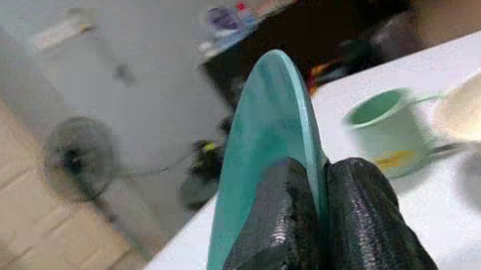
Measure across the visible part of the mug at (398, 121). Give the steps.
Real span ≈ 9.0 cm
Edge pixels: (381, 93), (425, 162)
Span in pixels = sqrt((425 - 381)^2 + (162 - 93)^2) = 82 px
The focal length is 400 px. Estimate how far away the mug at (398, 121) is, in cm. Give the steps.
Depth = focal length * real span / span in pixels = 400 * 9.0 / 82 = 43.9 cm
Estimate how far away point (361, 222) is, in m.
0.068
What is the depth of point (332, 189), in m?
0.080
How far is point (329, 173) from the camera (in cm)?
8.6
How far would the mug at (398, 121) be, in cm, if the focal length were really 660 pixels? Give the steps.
Depth = focal length * real span / span in pixels = 660 * 9.0 / 82 = 72.4 cm
